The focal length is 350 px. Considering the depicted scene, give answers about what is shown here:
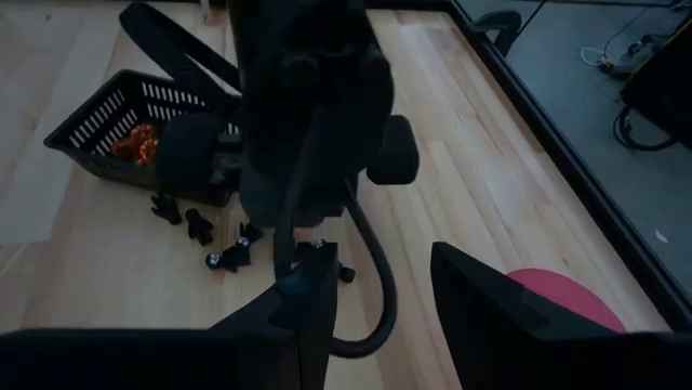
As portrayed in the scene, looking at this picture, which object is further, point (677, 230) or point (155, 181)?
point (677, 230)

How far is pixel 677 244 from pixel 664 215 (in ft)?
0.498

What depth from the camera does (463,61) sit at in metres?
0.547

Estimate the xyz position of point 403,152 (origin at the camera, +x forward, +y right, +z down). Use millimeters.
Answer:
(246, 38, -31)

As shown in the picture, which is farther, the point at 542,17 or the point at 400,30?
the point at 542,17

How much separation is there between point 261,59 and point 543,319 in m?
0.112

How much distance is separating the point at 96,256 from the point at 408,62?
0.454m

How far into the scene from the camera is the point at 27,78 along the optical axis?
0.394 m

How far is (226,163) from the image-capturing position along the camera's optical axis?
0.840 ft

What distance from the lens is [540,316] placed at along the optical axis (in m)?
0.061

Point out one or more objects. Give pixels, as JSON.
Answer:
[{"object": "pink bowl", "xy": [562, 301]}]

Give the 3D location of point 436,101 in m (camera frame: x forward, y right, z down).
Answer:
(0.472, 0.116, -0.129)

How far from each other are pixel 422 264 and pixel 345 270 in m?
0.073

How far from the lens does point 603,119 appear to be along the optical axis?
1.932 meters

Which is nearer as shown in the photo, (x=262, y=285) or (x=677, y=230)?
(x=262, y=285)

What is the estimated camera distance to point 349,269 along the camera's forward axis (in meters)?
0.297

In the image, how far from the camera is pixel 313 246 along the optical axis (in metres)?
0.308

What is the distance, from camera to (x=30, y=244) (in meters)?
0.281
